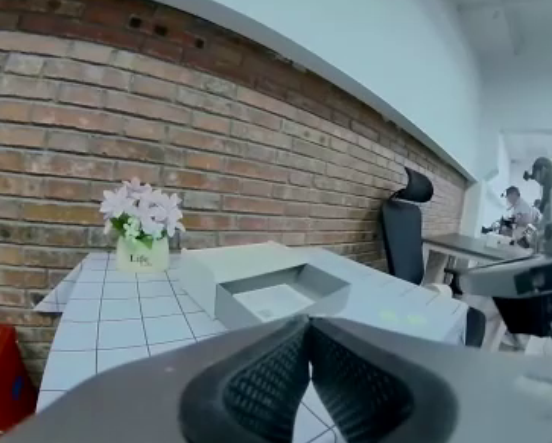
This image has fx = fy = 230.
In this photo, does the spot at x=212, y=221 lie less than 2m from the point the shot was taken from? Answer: yep
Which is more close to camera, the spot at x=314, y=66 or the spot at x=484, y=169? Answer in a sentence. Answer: Comparing the spot at x=314, y=66 and the spot at x=484, y=169, the smaller distance from the camera belongs to the spot at x=314, y=66.
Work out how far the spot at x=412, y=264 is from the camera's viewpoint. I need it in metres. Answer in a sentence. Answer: The spot at x=412, y=264 has a depth from the camera of 1.147m.
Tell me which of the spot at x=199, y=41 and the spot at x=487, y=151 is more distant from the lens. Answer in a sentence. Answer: Comparing how far the spot at x=199, y=41 and the spot at x=487, y=151 are from the camera, the farther is the spot at x=487, y=151.
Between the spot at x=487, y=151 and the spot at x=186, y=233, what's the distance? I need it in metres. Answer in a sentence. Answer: The Euclidean distance from the spot at x=487, y=151 to the spot at x=186, y=233 measures 3.092m.
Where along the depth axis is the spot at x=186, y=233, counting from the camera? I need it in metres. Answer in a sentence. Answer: In camera coordinates, the spot at x=186, y=233 has a depth of 0.679m.
